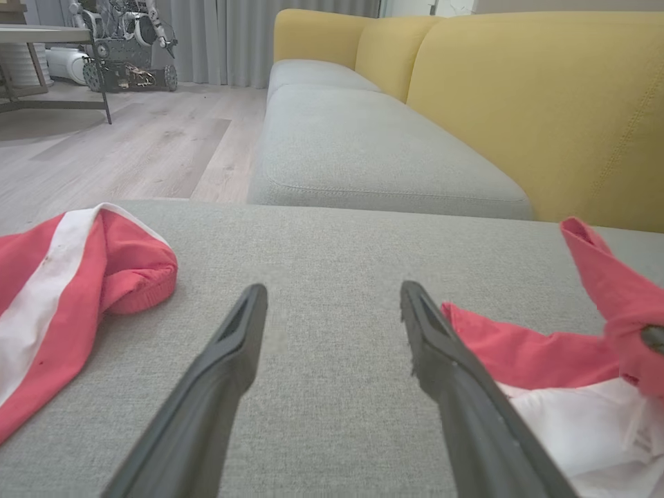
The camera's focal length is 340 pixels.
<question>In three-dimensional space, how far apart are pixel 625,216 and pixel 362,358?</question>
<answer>26.9 inches.</answer>
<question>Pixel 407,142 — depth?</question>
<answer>30.1 inches.</answer>
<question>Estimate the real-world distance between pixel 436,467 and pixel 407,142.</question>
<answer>27.5 inches.</answer>
